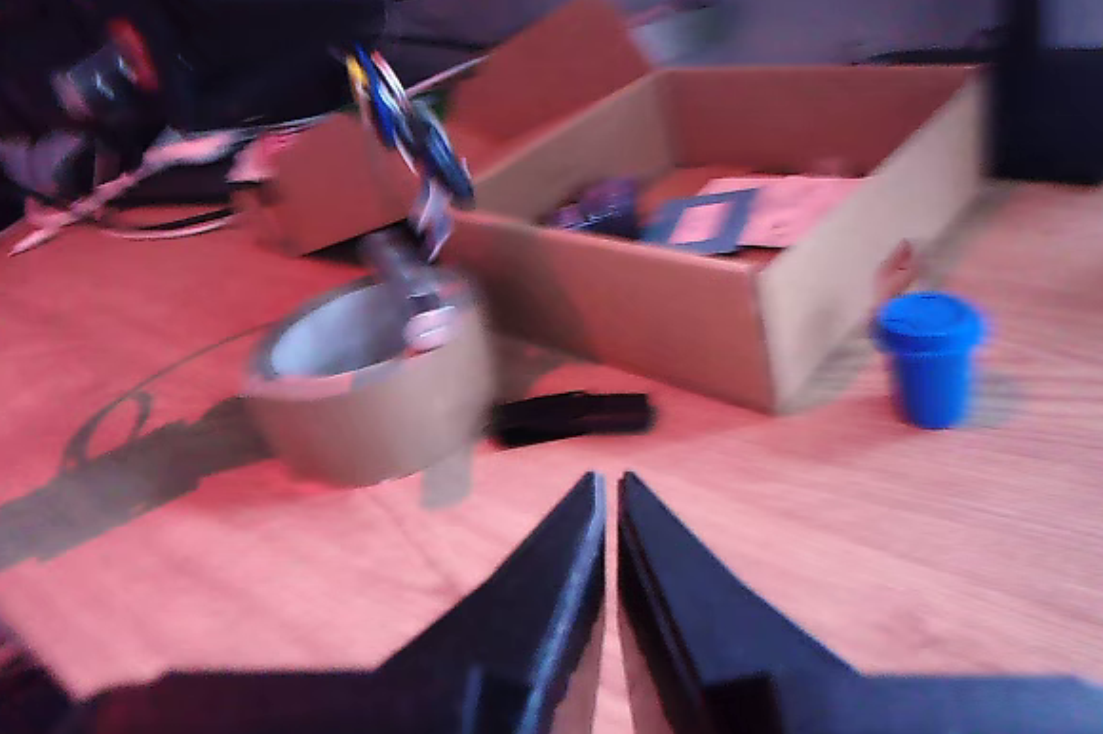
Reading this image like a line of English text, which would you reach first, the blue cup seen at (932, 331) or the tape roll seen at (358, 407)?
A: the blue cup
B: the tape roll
B
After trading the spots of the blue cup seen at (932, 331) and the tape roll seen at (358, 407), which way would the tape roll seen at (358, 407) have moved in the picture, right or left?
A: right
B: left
A
